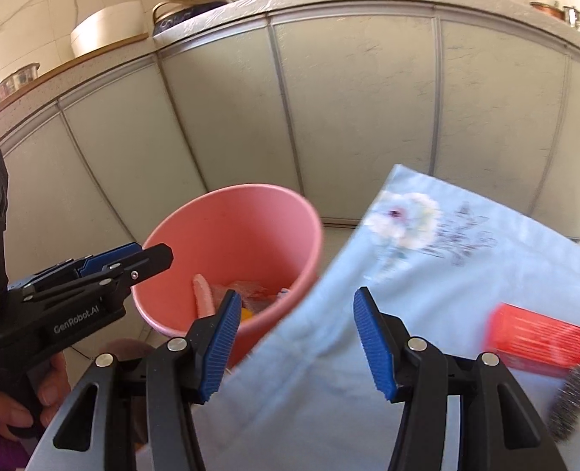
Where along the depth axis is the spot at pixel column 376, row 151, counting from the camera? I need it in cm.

65.9 centimeters.

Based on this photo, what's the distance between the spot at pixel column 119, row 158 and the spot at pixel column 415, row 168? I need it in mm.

810 millimeters.

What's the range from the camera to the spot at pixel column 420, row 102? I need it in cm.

52.0 centimeters.

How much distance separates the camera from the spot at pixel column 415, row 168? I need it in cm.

65.4 centimeters.

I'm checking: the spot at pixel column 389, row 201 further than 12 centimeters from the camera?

Yes.

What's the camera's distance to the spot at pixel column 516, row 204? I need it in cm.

59.3 centimeters.

